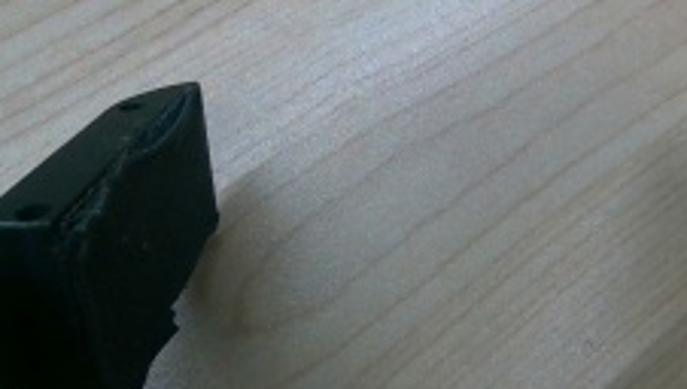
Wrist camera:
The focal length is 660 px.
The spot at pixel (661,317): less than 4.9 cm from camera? no
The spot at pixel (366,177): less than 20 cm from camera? yes
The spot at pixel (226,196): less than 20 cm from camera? yes
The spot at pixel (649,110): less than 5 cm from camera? no
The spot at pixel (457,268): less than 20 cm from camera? yes
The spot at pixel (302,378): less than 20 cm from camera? yes
